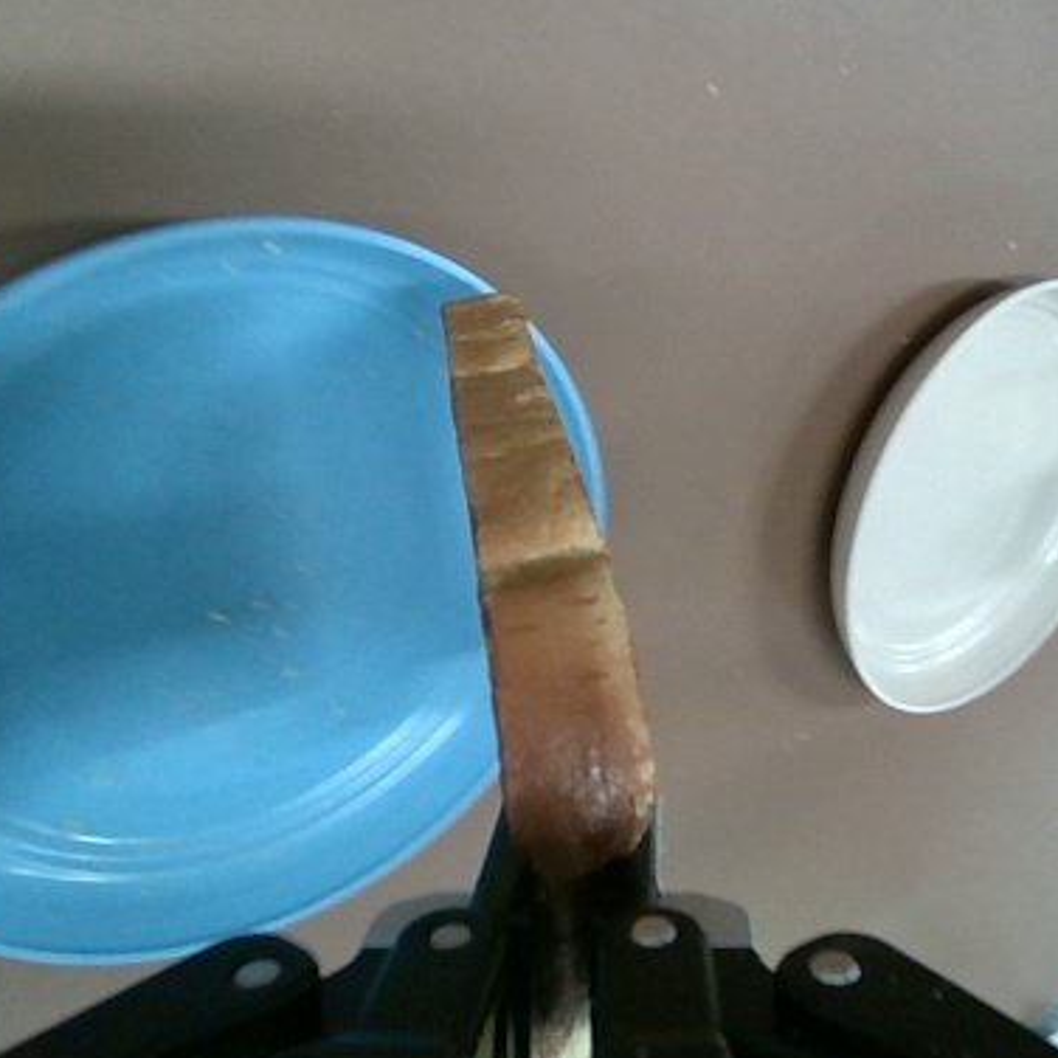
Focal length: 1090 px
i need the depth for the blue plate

approximately 0.273 m

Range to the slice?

approximately 0.122 m

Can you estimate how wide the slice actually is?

approximately 0.016 m

